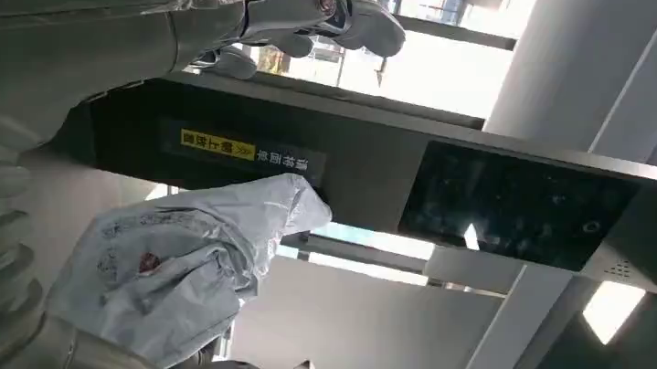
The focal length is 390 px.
Question: How far away from the viewer does the dark screen sit?
A. 72 centimeters
B. 45 centimeters
Answer: B. 45 centimeters

Question: Range to the black stand?
A. 47 centimeters
B. 95 centimeters
C. 67 centimeters
Answer: A. 47 centimeters

